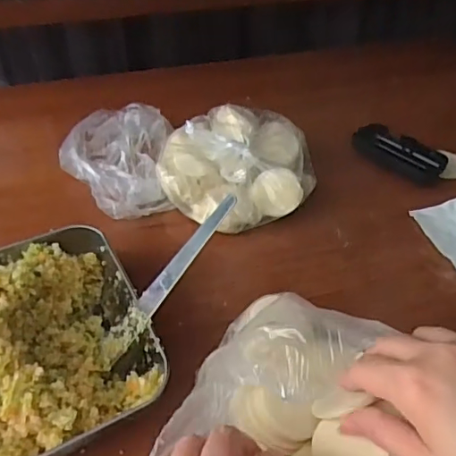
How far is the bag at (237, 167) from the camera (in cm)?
55.0
